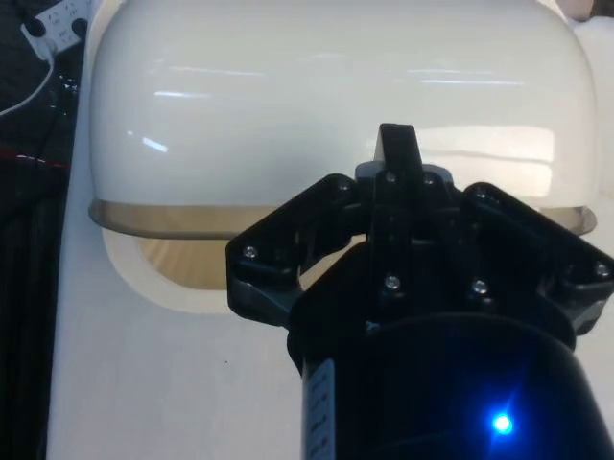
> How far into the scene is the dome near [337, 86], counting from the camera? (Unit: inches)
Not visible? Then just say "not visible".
12.4
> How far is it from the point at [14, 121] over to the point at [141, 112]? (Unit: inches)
45.4
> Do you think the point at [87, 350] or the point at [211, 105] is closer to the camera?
point at [211, 105]
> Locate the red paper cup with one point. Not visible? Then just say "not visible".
not visible
